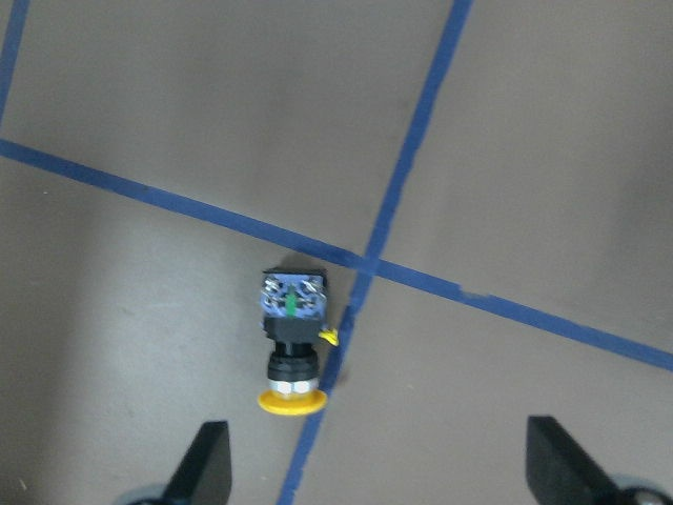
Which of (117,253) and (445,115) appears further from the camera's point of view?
(117,253)

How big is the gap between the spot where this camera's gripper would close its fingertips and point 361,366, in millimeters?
128

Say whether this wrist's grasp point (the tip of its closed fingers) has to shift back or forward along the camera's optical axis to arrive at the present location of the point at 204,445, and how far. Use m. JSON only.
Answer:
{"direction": "back", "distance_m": 0.031}

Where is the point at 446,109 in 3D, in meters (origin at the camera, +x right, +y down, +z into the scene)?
(0.059, -0.079, 0.267)

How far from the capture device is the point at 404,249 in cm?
27.8

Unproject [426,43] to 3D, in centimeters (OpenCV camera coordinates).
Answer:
(4.8, -11.4, 26.3)

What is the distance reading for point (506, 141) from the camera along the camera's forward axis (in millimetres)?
267

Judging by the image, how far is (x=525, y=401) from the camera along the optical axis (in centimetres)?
28.4

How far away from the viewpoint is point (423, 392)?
0.288 m

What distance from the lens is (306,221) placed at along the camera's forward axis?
280 millimetres

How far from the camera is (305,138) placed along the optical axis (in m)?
0.274

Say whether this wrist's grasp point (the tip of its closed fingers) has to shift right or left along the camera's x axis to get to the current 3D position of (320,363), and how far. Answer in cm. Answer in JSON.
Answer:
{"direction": "left", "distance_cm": 2.3}

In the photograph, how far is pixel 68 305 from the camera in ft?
0.970

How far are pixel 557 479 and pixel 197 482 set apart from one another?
90 millimetres

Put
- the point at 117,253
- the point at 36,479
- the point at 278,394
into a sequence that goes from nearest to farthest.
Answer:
the point at 278,394, the point at 117,253, the point at 36,479

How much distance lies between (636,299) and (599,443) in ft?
0.287

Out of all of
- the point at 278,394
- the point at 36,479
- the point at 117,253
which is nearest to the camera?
the point at 278,394

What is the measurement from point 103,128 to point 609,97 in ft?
0.924

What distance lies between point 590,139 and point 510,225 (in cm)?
6.2

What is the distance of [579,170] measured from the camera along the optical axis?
0.267 m

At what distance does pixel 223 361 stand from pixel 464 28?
23.2 centimetres

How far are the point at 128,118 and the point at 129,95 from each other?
1.3cm

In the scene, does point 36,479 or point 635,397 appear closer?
point 635,397

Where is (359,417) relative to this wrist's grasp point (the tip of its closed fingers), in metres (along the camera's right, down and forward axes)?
(0.000, 0.040, 0.132)

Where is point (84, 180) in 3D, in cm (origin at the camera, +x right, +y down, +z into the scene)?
(-14.8, -4.3, 28.5)

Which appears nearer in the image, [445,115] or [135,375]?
[445,115]

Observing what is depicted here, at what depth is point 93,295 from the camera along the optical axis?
0.294m
